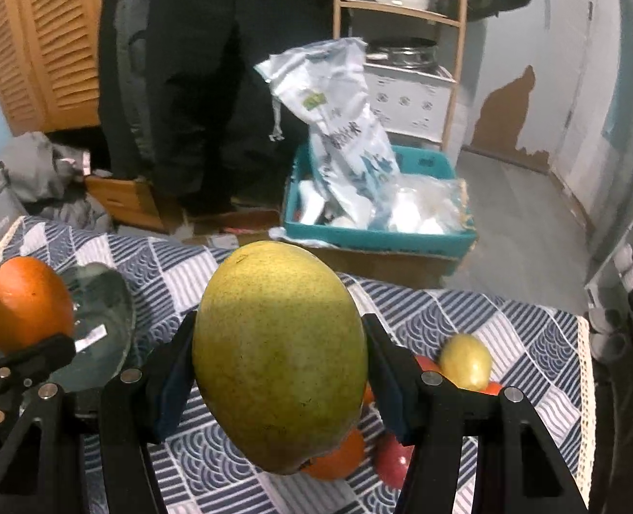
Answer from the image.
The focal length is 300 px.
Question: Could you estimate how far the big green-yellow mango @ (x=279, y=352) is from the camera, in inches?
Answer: 3.0

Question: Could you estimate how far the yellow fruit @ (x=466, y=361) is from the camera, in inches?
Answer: 10.8

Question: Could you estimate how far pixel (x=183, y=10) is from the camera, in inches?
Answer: 13.4

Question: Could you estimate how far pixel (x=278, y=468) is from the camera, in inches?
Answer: 3.0

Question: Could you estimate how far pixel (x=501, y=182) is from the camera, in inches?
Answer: 49.8

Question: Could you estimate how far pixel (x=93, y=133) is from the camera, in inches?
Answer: 30.6

